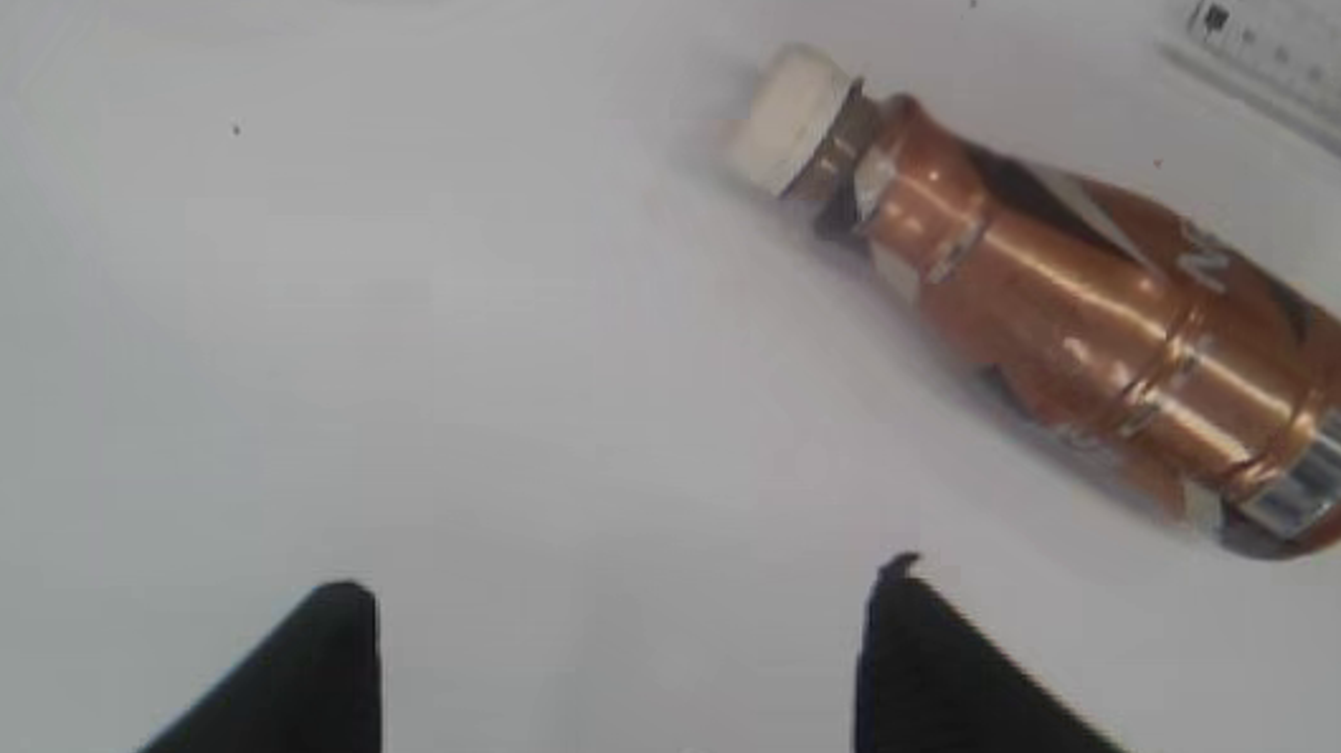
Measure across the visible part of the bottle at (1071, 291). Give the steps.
Real size: about 5.3 cm
Opposite edges: (1000, 397), (1137, 195)
Size in pixels = sqrt((1137 - 1000)^2 + (397 - 195)^2) = 244 px
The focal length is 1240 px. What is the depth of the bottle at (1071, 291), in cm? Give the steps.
Depth = focal length * real size / size in pixels = 1240 * 5.3 / 244 = 26.9 cm
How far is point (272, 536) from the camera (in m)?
0.296
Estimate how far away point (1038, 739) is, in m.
0.088
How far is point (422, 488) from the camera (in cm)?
30.1
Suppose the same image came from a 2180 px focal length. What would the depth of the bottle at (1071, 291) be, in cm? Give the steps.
Depth = focal length * real size / size in pixels = 2180 * 5.3 / 244 = 47.4 cm
